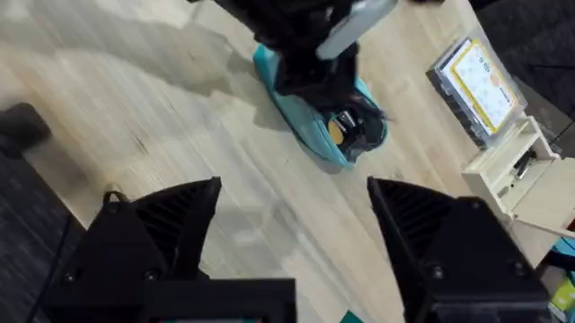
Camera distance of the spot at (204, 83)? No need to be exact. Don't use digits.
Forty-seven centimetres
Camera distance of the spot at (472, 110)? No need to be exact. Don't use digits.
Sixty centimetres
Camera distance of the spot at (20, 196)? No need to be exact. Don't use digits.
One hundred ten centimetres
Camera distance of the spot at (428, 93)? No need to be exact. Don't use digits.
Sixty-one centimetres
